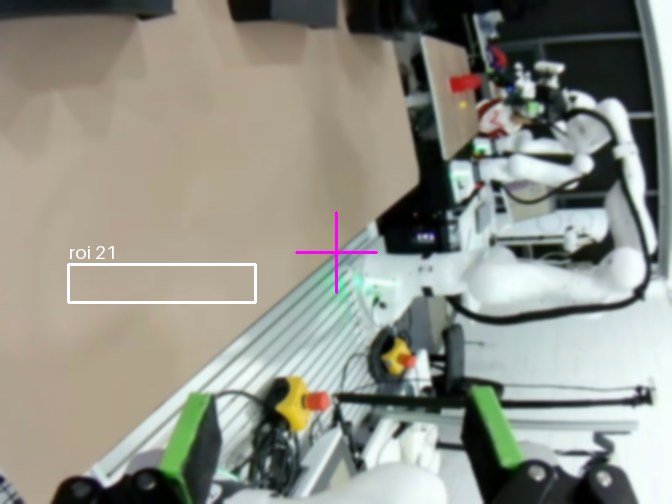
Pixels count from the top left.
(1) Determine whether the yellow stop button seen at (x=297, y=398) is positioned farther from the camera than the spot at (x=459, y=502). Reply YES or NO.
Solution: NO
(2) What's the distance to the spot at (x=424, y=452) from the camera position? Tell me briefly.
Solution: It's roughly 1.34 meters from the lens.
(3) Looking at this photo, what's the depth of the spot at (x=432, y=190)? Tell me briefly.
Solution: Approximately 2.09 meters.
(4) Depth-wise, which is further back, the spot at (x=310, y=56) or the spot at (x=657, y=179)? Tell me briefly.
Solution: The spot at (x=657, y=179) is the more distant one.
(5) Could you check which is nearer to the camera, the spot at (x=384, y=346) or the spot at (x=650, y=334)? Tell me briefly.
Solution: The spot at (x=384, y=346), I think.
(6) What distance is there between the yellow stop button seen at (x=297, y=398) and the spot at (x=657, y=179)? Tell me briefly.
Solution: approx 4.77 meters
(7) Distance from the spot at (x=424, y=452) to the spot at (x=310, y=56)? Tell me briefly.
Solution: ~1.21 meters
